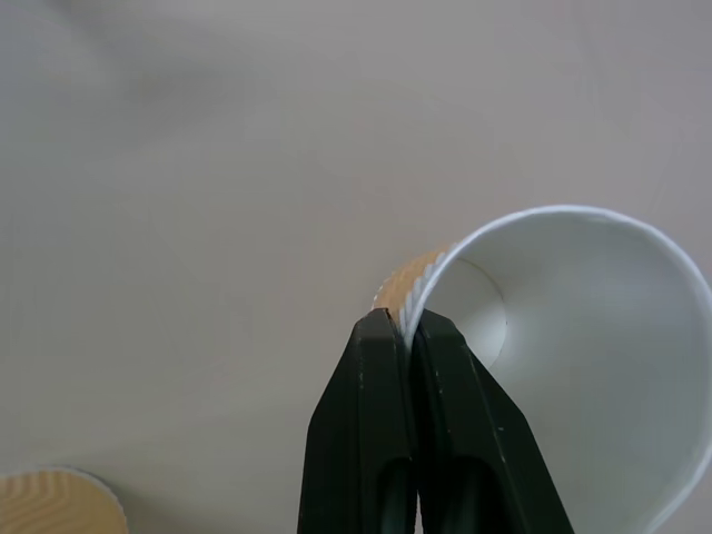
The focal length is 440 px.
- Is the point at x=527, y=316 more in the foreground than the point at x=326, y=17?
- Yes
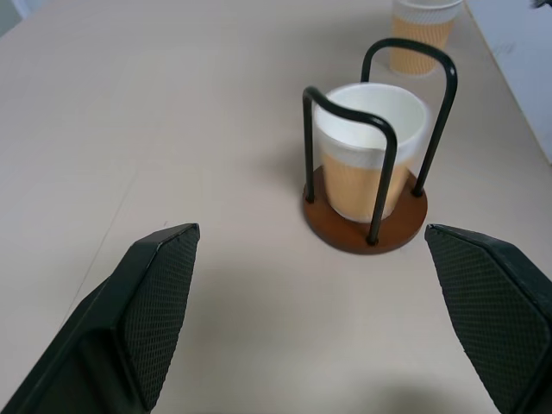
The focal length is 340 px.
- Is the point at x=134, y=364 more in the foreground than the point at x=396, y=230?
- Yes
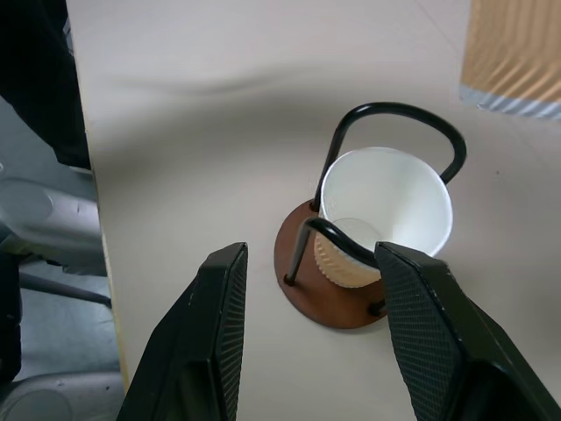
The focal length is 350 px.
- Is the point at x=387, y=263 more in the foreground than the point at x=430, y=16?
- Yes
